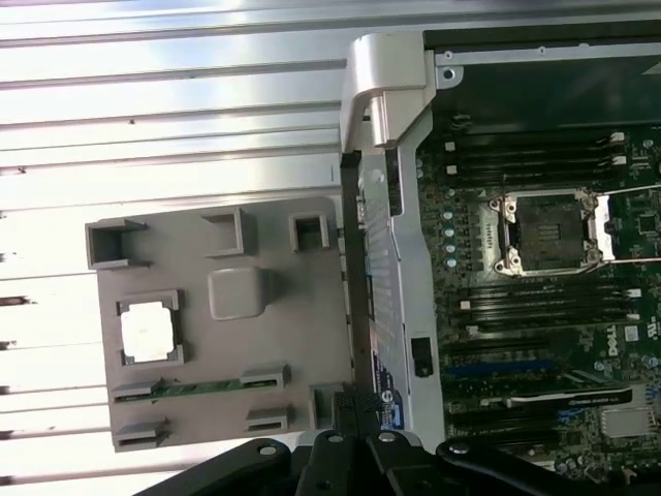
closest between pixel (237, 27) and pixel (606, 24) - Pixel (606, 24).
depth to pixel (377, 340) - 12.3 inches.
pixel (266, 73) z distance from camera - 15.0 inches.
